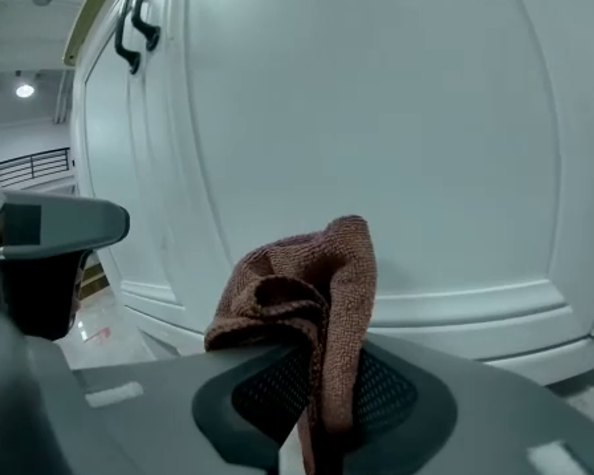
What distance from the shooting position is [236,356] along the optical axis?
0.077 meters

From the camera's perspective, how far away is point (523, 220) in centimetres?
8.2

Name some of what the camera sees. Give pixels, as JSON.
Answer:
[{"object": "cloth", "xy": [302, 299]}, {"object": "door panel", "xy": [444, 126]}]

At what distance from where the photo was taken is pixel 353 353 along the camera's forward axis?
7.9 centimetres

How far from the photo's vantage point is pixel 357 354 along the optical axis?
0.080 meters
